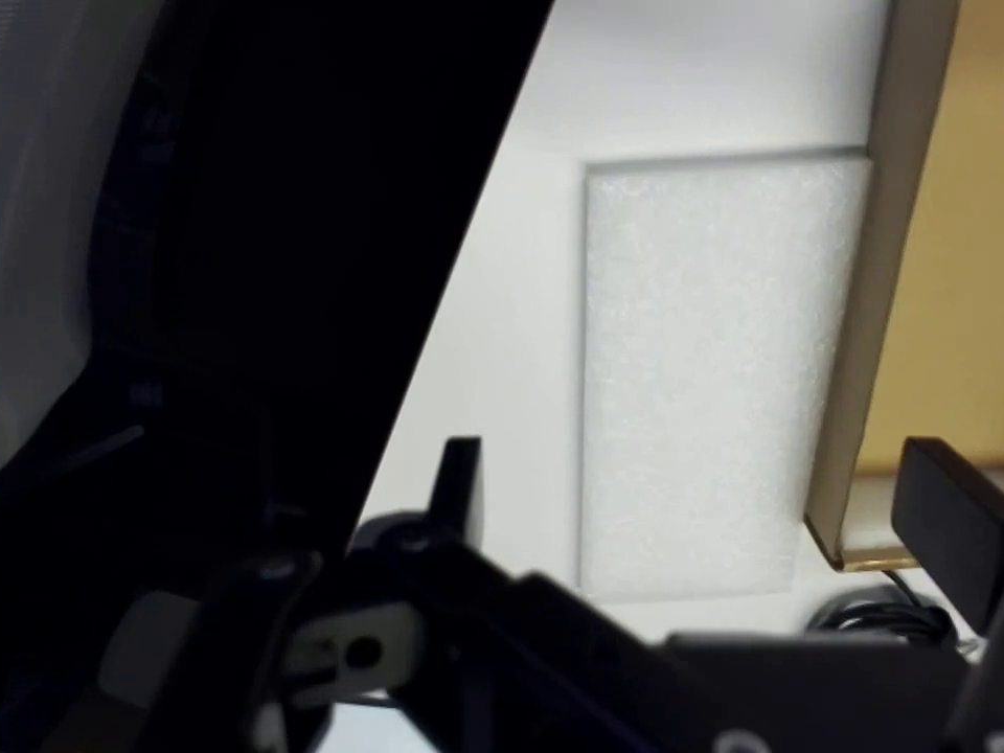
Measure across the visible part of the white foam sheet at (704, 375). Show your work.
Real size ≈ 11.5 cm
Endpoints: (585, 373), (828, 378)
Size in the image = √((828 - 585)² + (378 - 373)²) = 243 px
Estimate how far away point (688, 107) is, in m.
0.306
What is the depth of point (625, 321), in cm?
34.2
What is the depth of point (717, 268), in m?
0.332
